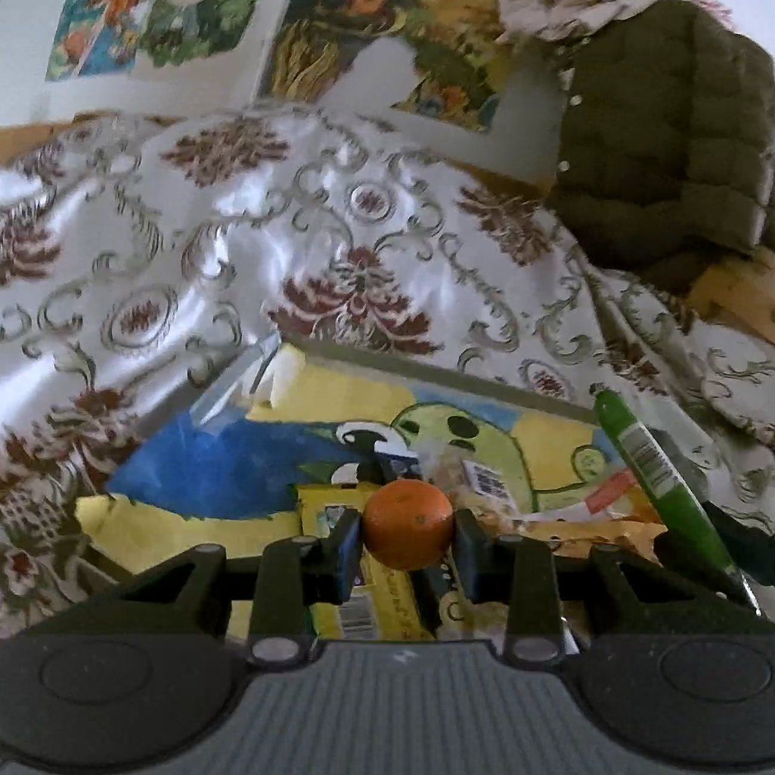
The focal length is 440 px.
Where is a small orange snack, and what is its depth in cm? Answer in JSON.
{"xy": [409, 517], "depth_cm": 14.3}
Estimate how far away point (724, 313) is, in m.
0.535
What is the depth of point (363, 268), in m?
0.448
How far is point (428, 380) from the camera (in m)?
0.360
